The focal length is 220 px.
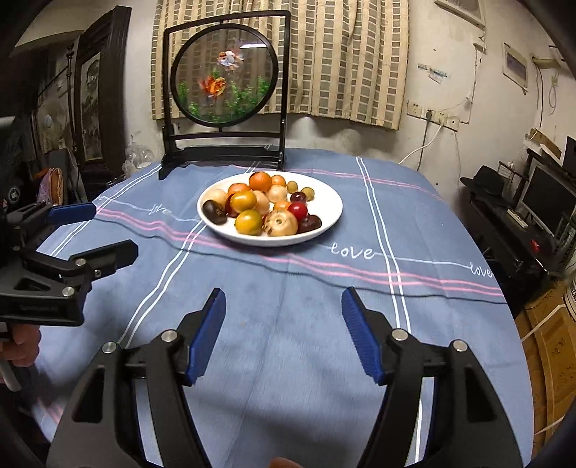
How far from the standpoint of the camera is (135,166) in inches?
45.30

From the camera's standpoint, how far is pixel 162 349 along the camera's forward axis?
0.06 m

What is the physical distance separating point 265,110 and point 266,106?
1.9 centimetres

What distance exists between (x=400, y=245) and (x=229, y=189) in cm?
31.9

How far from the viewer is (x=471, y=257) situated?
0.30 meters

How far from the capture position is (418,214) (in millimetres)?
404

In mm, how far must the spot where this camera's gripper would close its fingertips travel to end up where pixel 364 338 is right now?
59

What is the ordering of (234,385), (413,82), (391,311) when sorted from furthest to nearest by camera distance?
(413,82) → (391,311) → (234,385)

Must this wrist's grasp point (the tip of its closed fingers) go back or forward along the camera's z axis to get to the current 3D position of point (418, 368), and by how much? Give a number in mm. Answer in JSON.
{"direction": "back", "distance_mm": 77}

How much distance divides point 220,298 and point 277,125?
3.879 feet

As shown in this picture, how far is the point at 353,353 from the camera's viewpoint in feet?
0.63

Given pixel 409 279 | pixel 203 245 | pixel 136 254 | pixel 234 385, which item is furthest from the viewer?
pixel 203 245

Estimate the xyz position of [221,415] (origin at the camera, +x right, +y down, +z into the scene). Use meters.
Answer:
(-0.055, 0.156, 0.139)

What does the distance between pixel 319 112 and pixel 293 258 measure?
918 mm

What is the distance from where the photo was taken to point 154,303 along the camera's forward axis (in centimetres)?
23.2

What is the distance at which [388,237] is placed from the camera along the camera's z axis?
344 millimetres

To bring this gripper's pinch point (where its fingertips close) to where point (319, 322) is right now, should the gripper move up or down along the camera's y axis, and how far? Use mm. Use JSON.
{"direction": "down", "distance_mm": 58}

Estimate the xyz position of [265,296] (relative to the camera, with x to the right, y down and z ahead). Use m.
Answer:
(-0.023, 0.073, 0.255)

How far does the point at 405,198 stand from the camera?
0.45 m

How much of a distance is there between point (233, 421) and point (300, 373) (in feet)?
0.26

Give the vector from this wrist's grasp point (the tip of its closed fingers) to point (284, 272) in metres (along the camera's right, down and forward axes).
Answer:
(-0.002, 0.012, 0.157)

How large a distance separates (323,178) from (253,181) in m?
0.20

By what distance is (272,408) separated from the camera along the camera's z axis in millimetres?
149

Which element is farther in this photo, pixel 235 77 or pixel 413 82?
pixel 413 82

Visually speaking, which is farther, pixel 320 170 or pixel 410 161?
pixel 410 161

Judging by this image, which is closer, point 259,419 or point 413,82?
point 259,419

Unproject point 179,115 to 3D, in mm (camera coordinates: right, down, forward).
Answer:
(-617, -702, 1054)
